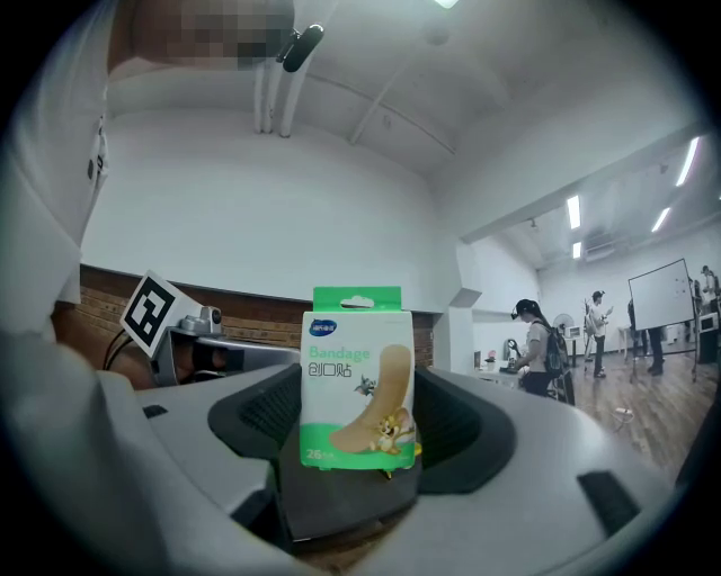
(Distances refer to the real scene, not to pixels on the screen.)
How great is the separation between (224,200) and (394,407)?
1.30 metres

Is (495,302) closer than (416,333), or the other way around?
(416,333)

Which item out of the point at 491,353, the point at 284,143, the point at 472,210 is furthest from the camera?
the point at 491,353

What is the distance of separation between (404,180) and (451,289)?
128.4 centimetres

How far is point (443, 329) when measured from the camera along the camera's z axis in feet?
4.81

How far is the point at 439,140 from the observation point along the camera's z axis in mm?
1421

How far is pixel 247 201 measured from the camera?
0.90 metres

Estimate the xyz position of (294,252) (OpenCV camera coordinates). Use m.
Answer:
(-0.419, -0.191, 0.989)

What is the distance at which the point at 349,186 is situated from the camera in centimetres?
131.3

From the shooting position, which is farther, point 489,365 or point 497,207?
point 489,365

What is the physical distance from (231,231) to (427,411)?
3.830 feet

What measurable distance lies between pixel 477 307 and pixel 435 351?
77.0 centimetres

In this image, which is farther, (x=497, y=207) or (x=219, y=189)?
(x=497, y=207)

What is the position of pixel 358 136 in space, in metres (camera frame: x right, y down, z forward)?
(-0.044, -1.485, 1.397)

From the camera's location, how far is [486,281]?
78.93 inches

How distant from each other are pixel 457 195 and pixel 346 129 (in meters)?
1.34

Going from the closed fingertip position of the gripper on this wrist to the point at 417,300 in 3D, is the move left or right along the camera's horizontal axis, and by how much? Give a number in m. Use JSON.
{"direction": "right", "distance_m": 0.456}

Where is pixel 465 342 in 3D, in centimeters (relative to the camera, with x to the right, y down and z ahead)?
(100.1, 57.5, 146.4)

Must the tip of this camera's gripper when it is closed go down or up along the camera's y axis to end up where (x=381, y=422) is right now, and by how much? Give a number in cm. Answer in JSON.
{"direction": "down", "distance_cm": 2.0}

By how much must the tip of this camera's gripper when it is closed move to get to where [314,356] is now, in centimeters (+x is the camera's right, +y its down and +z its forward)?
(-2.1, -1.2, -1.6)

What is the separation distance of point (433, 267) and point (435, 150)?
1.37m

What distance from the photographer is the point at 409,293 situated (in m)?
1.34

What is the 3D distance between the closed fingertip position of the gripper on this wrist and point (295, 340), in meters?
1.04

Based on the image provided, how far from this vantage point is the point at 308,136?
124.0cm

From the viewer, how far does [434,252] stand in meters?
1.61

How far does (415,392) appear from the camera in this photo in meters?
0.08

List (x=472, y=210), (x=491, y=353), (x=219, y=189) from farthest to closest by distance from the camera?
(x=491, y=353)
(x=472, y=210)
(x=219, y=189)
